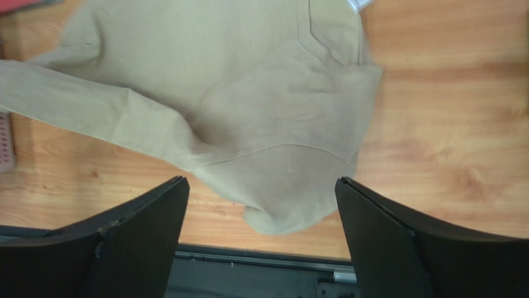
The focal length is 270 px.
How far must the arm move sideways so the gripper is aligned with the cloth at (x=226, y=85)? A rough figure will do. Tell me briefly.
Roughly 5 centimeters left.
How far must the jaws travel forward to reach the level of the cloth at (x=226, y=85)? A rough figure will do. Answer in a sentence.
That'd be 25 centimeters.
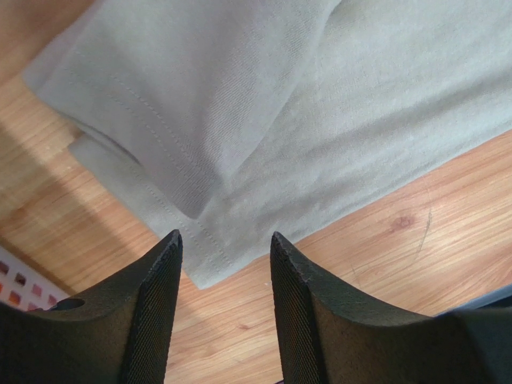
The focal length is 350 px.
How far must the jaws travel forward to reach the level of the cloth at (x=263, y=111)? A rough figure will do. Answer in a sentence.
That'd be 4 centimeters.
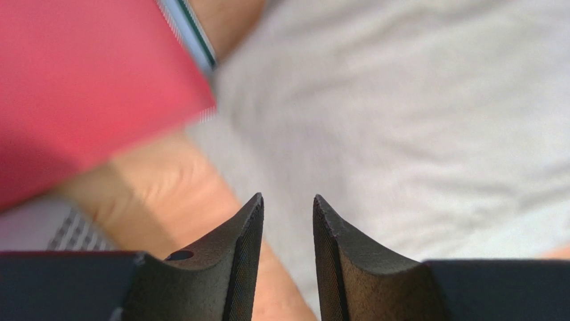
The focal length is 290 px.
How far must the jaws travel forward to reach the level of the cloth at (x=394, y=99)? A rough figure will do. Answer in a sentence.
That'd be 12 centimeters.
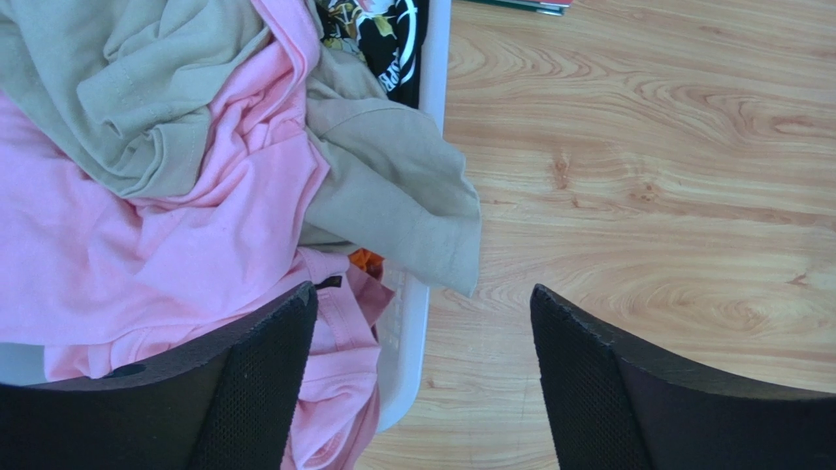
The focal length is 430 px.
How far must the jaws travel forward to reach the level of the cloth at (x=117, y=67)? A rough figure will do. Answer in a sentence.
That'd be 10 centimeters.
